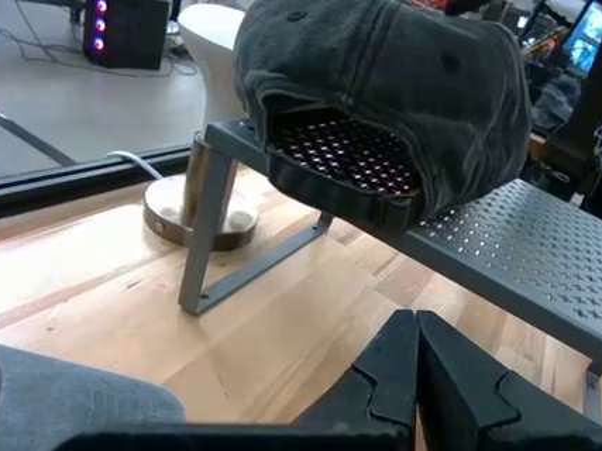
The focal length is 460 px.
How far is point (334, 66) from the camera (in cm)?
22.7
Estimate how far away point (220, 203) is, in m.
0.287
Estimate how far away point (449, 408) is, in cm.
7.4
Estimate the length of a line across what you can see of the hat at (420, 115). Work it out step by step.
Real size: about 16.7 cm
Endpoints: (248, 115), (530, 115)
Apparent size = 530 - 248 = 282 px
